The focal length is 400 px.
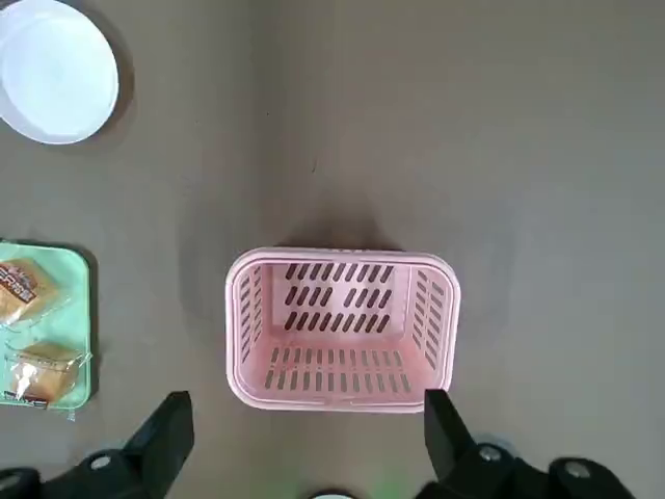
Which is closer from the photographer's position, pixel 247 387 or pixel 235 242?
pixel 247 387

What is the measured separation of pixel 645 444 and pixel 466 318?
1.292 feet

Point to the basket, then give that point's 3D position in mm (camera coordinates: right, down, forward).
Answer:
(344,327), at (17, 121, 637)

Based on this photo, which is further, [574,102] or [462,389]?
[462,389]

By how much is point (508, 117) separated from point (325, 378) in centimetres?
45.1

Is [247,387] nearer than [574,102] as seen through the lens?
Yes

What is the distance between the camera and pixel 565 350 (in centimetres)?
64.8

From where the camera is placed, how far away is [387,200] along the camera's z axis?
1.964 ft

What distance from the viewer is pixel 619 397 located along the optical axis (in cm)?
66.5

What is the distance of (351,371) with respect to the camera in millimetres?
565

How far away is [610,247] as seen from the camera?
615 mm

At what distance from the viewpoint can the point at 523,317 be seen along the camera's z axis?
2.088ft

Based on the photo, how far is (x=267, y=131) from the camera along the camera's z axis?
0.577 m

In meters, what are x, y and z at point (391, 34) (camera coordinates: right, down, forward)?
(0.079, -0.299, 0.552)

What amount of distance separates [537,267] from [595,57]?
1.011ft

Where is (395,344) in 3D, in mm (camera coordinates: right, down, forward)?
(97, 147, 633)

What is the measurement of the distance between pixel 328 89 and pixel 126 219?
1.168 ft

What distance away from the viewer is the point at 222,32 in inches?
21.65
